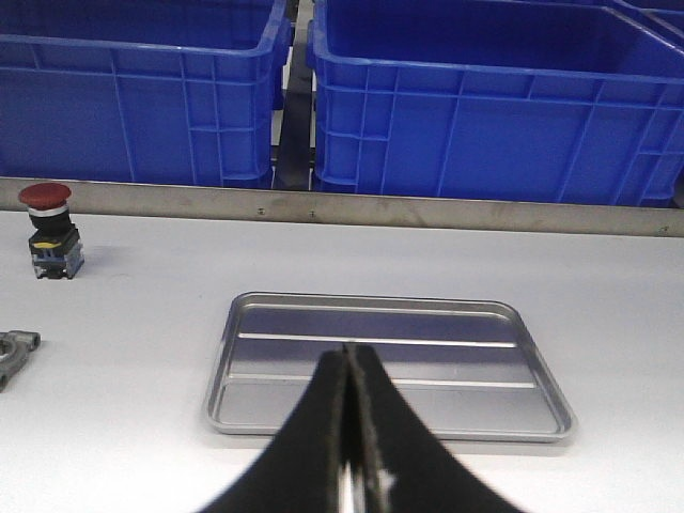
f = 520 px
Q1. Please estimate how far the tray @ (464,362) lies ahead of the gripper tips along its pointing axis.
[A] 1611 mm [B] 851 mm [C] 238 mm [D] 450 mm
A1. [C] 238 mm

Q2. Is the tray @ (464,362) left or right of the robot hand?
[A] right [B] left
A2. [A] right

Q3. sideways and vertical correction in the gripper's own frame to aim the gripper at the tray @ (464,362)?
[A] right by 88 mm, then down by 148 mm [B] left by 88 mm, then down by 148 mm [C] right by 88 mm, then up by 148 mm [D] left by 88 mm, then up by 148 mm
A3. [A] right by 88 mm, then down by 148 mm

